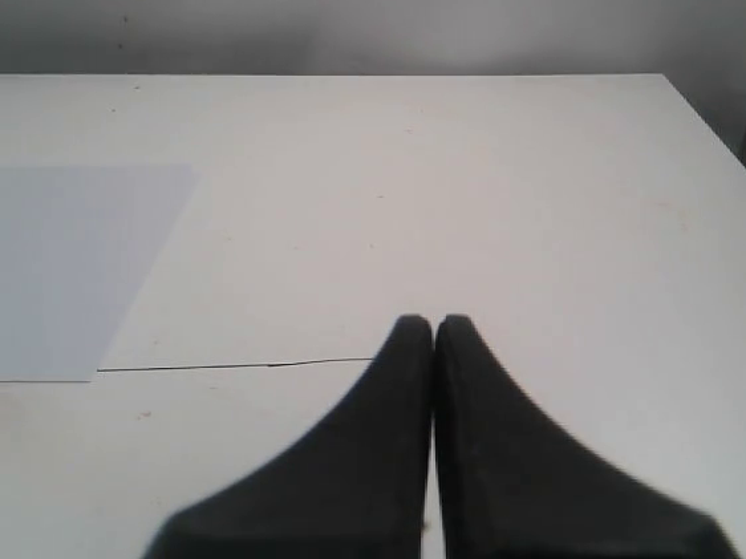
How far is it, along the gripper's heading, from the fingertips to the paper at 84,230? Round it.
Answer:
The paper at 84,230: 31 cm.
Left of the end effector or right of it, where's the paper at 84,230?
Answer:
Left, as far as I can tell.
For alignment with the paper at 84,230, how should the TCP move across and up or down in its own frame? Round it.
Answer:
Go 23 cm to the left and 9 cm down.
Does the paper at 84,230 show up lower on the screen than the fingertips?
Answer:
No.
